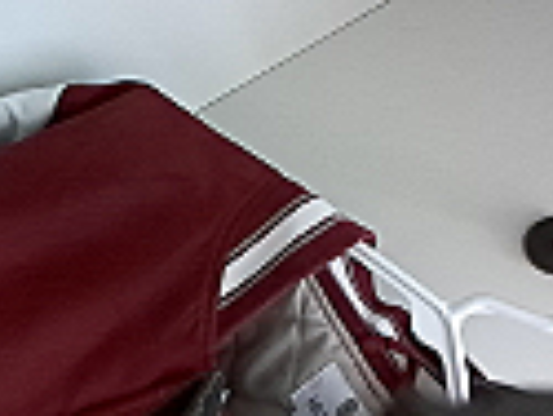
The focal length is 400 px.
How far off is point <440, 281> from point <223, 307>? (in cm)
About 17cm
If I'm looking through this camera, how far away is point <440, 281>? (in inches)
About 12in
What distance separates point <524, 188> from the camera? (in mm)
About 313mm
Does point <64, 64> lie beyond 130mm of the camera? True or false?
True
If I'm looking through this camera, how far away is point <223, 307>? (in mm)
About 219mm
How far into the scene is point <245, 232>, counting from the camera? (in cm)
About 23cm
